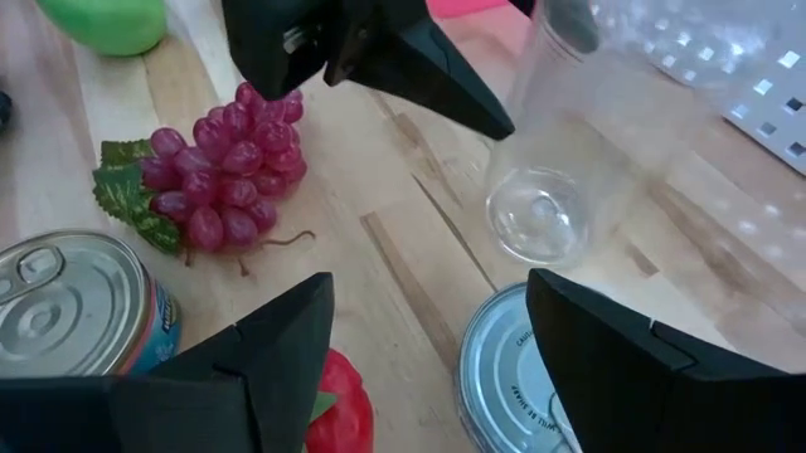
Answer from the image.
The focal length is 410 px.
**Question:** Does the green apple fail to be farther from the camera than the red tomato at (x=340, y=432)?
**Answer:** no

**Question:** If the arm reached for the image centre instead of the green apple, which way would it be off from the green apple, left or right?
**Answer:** right

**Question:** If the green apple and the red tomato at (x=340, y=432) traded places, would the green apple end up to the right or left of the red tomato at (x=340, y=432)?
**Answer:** right

